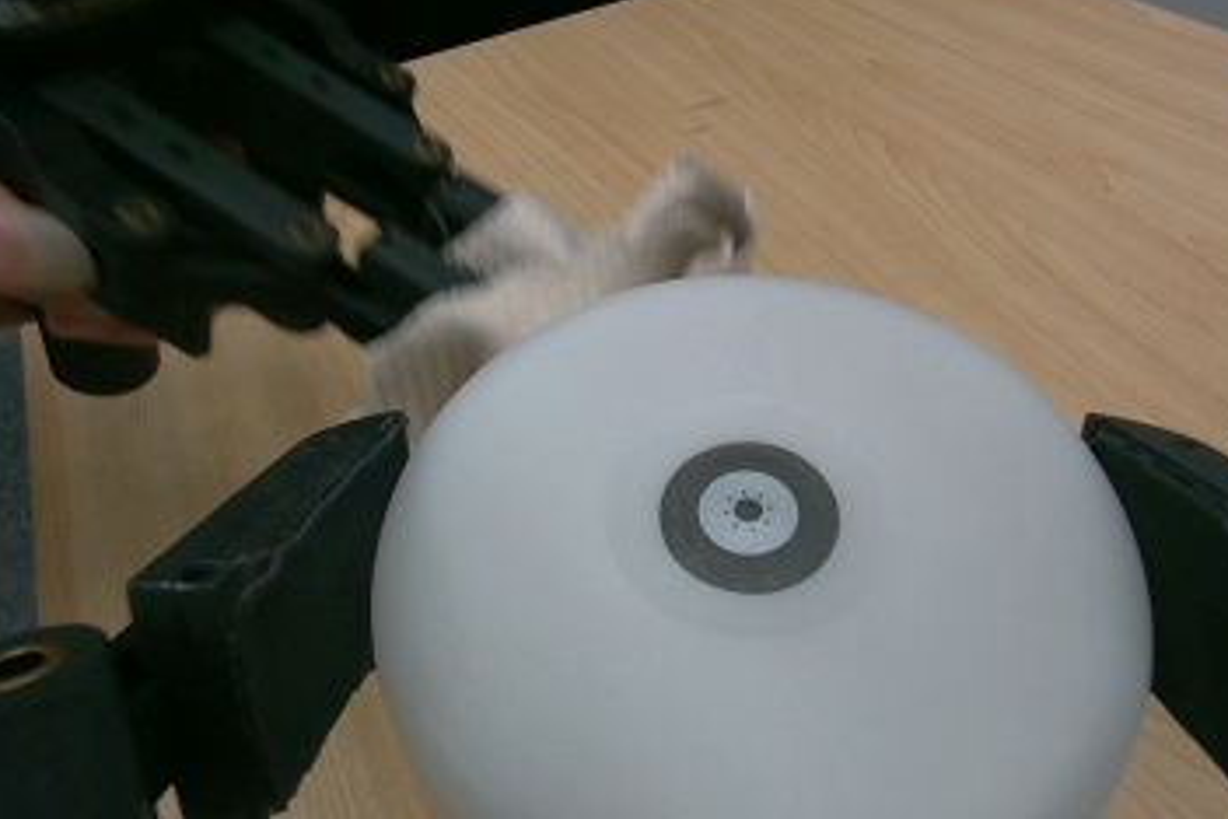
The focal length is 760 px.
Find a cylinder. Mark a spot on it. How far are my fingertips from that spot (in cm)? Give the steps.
Where the fingertips would meet: pixel (734, 442), depth ≈ 11.2 cm
Cylinder: pixel (757, 558), depth ≈ 7.0 cm
Ahead = object depth - fingertip depth = 7.0 - 11.2 = -4.2 cm
Right of the fingertips ≈ -0.1 cm
Down from the fingertips ≈ 0.8 cm
Total distance = √(ahead² + right² + down²) = √((-4.2)² + (-0.1)² + 0.8²) = 4.3 cm
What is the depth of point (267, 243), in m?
0.12
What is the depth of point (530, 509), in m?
0.07
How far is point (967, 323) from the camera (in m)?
0.27
